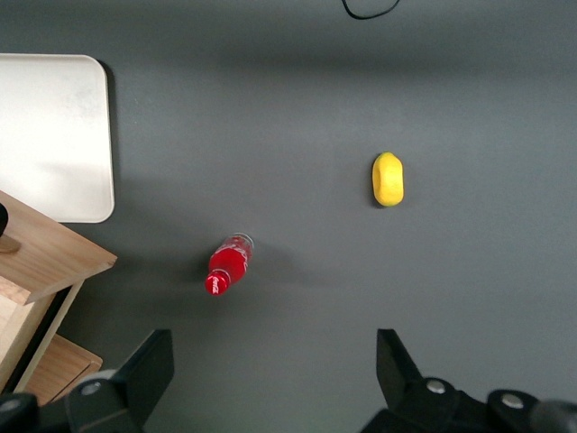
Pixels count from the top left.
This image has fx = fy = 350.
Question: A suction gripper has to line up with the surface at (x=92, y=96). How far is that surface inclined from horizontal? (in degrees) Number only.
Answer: 0

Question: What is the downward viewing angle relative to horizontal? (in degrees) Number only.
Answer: 81

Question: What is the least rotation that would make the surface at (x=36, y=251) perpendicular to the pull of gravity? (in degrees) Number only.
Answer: 86

